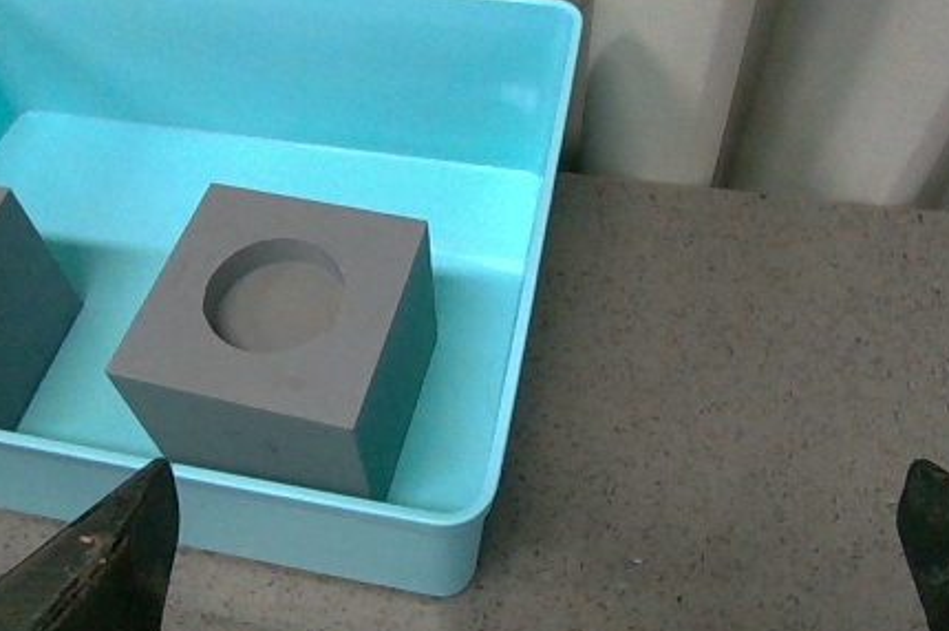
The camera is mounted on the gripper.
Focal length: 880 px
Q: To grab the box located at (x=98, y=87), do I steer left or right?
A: left
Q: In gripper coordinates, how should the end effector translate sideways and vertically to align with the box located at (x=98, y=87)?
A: Left: 19.8 centimetres / down: 7.3 centimetres
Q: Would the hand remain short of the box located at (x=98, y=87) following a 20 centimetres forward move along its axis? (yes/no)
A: Yes
